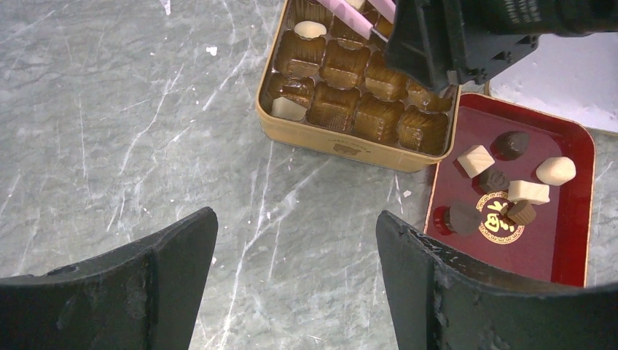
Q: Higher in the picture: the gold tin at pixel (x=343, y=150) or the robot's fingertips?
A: The gold tin at pixel (x=343, y=150).
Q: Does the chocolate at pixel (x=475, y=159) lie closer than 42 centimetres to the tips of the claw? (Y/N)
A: Y.
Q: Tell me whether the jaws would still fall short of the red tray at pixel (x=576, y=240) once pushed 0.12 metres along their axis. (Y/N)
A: N.
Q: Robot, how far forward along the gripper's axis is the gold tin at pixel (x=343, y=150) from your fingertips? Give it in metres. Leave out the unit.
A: 0.133
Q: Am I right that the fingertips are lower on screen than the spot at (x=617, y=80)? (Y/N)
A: Y.
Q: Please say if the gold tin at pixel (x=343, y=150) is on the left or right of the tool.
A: right
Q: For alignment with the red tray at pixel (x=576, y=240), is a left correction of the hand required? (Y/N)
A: N.
